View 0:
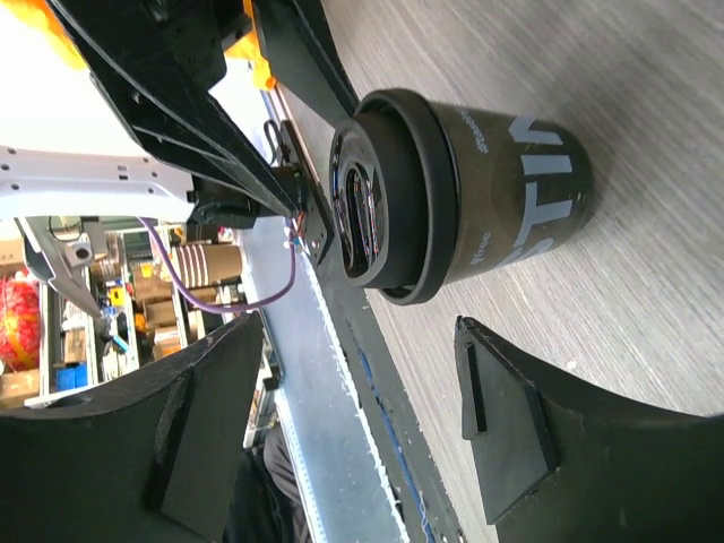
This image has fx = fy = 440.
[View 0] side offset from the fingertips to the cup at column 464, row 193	right 0.038 meters
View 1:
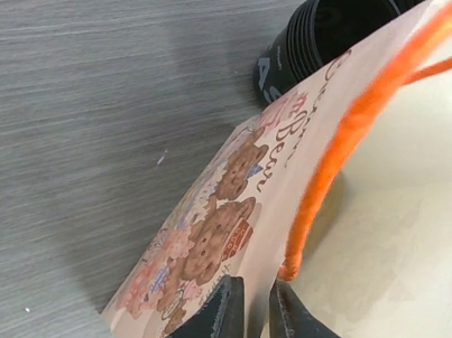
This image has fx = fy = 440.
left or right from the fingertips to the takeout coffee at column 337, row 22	right
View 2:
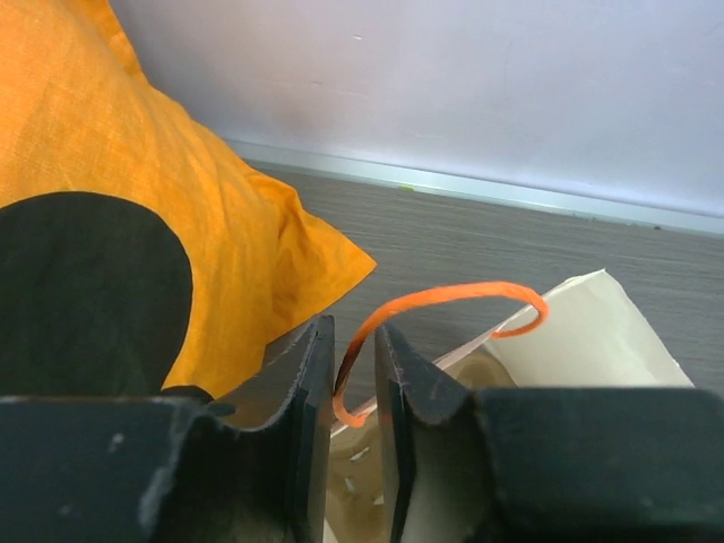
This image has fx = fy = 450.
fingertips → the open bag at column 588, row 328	0.153 meters
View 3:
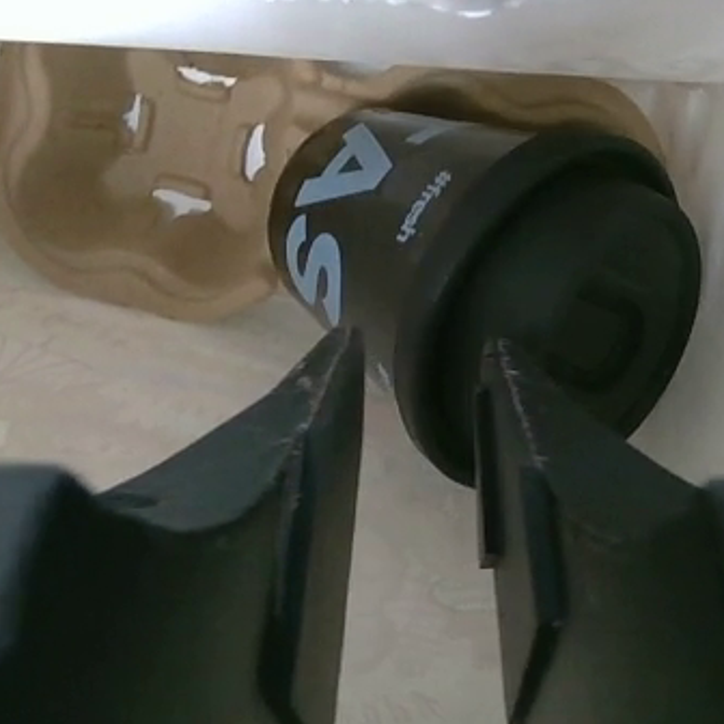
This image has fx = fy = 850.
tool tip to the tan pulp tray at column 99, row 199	0.102 meters
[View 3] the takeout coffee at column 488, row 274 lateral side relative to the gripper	right
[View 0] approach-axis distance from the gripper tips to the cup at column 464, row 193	0.040 meters
